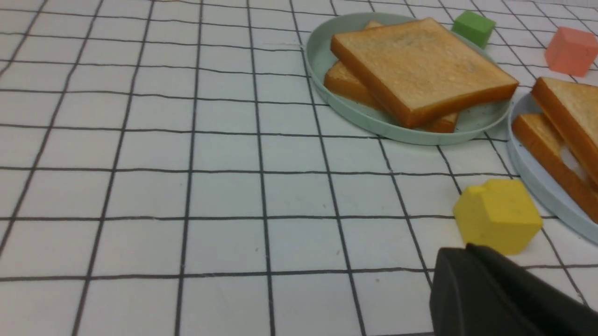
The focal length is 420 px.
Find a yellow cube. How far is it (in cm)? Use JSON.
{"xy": [495, 211], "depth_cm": 25.7}
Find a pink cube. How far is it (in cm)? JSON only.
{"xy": [572, 50], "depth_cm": 44.3}
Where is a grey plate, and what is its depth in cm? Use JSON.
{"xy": [478, 118], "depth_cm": 36.8}
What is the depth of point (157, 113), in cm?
31.8
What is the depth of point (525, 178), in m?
0.33
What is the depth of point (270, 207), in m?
0.27
